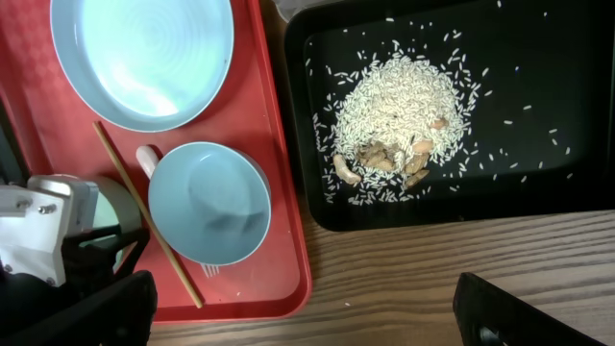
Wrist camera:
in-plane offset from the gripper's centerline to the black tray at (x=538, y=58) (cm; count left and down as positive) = -19.2, -5.1
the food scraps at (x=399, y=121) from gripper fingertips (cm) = 21.5
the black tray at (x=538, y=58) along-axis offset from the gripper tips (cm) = 20.0
